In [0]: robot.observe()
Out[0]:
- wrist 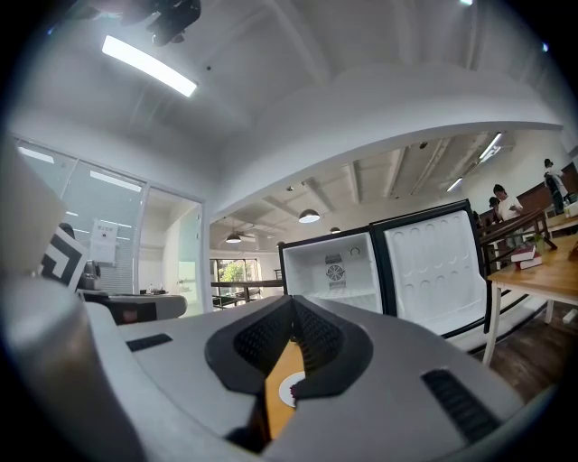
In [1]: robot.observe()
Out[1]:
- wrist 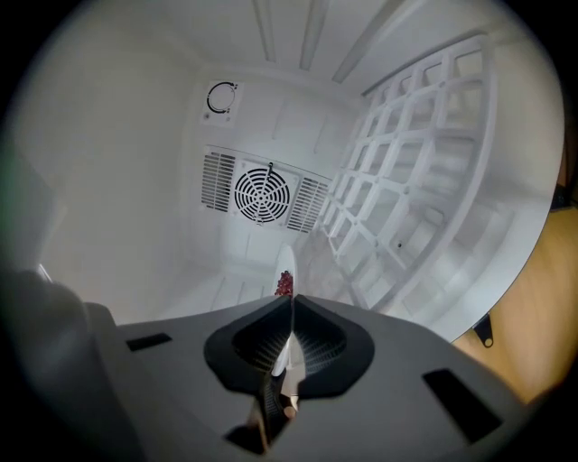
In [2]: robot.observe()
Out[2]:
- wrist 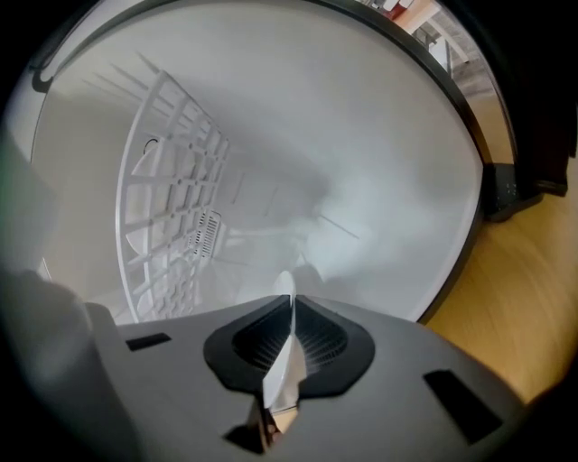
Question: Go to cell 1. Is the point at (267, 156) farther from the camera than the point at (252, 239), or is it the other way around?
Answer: point at (252, 239)

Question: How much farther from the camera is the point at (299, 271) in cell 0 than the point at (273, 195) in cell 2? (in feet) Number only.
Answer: 1.6

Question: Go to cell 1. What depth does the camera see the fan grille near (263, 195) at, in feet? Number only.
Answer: 0.6

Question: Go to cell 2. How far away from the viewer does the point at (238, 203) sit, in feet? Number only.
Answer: 0.7

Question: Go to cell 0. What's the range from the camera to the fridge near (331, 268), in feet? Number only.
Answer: 2.3

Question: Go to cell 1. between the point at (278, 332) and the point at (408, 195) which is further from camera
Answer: point at (278, 332)

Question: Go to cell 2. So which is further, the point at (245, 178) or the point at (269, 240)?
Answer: point at (269, 240)

